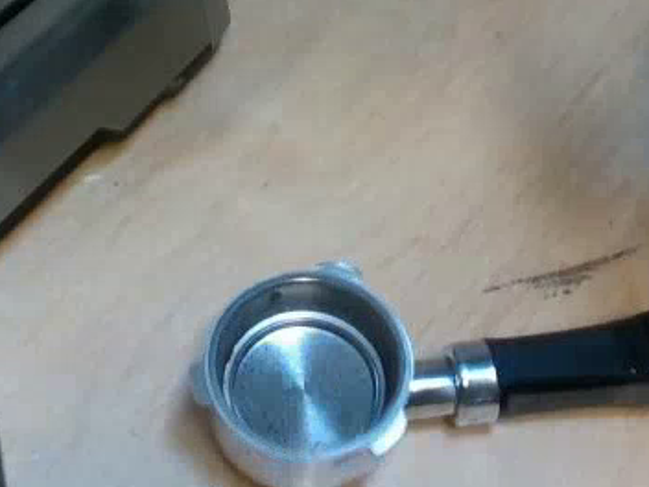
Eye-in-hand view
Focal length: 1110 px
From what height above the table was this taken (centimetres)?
30.8 cm
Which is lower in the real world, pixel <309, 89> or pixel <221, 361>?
pixel <309, 89>
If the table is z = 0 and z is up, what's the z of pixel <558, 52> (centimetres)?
0.0 cm
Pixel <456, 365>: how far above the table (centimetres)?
2.2 cm
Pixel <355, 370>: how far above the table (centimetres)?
2.4 cm
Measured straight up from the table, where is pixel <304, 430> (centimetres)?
1.7 cm
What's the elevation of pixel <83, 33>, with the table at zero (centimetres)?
5.2 cm
